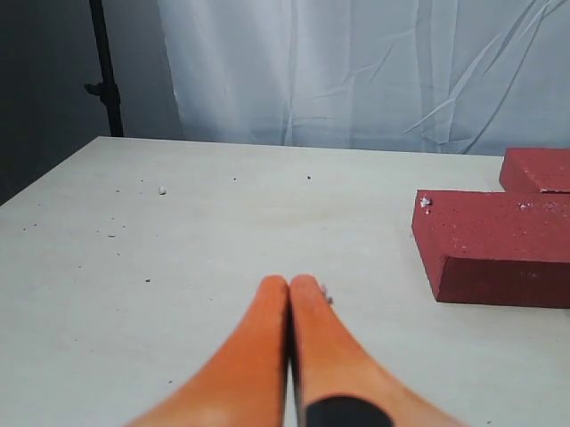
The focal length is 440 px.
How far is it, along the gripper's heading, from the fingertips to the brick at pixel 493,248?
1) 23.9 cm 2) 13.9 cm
1
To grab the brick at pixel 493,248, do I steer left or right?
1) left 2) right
2
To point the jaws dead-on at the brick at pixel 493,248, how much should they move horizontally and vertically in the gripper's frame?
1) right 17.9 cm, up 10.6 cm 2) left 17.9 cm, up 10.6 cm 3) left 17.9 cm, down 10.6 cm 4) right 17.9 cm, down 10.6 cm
4
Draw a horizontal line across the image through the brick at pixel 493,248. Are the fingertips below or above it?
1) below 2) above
1
